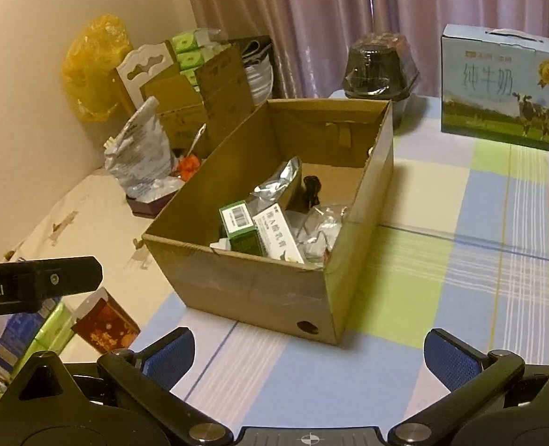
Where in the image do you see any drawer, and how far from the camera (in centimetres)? I'd need a view that shows the drawer, and this one doesn't.
At which pixel can you see the blue milk case, and how far away, in centimetres? column 513, row 89, 48.0 cm
What's the depth of the open cardboard box at pixel column 255, row 288 in this frame (centimetres)? Answer in a sentence. Measured from the camera, the open cardboard box at pixel column 255, row 288 is 33.8 cm away.
Locate a green carton with one point. column 240, row 227
